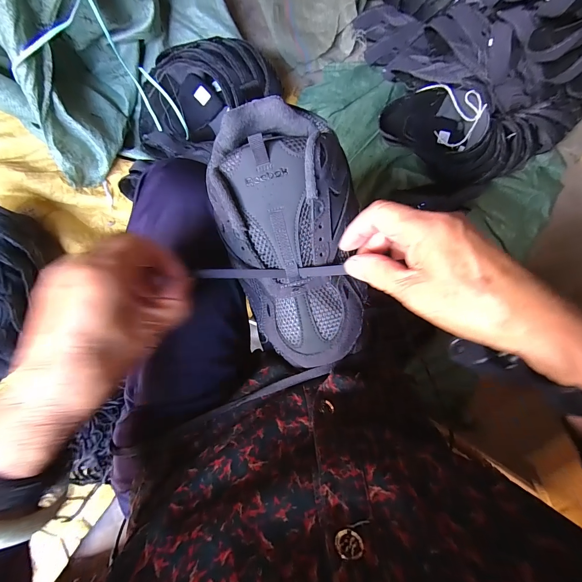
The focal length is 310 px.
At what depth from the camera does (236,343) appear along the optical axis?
33.8cm

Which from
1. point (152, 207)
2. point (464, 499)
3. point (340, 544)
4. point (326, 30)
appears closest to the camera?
point (340, 544)

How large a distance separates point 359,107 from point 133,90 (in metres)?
0.53

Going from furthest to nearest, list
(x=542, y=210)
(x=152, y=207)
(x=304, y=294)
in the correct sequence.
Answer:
(x=542, y=210) → (x=152, y=207) → (x=304, y=294)

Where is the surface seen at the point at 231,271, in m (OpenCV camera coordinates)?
(-0.050, -0.016, 0.259)

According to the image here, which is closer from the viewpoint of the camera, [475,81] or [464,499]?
[464,499]

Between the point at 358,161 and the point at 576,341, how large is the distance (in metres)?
0.74

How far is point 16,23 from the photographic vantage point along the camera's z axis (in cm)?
48.8

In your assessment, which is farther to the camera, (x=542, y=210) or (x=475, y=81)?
(x=542, y=210)

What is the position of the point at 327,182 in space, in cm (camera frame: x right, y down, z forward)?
(3.0, -8.8, 24.9)

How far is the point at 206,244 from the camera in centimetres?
29.2

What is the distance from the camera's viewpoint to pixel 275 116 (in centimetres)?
26.2

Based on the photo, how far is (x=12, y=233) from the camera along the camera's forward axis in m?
0.56

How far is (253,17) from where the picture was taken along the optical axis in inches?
30.01

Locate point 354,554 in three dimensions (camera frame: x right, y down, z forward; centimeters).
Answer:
(3.4, 13.9, 16.2)

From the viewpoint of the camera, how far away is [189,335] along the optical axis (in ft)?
1.01

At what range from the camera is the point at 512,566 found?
15.9cm

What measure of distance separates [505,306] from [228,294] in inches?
9.47

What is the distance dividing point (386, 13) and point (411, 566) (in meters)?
0.98

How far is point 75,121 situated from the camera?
0.58m

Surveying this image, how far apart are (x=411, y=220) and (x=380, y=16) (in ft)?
2.65

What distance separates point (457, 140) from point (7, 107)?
952 mm

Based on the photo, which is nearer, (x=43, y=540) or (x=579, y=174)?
(x=43, y=540)
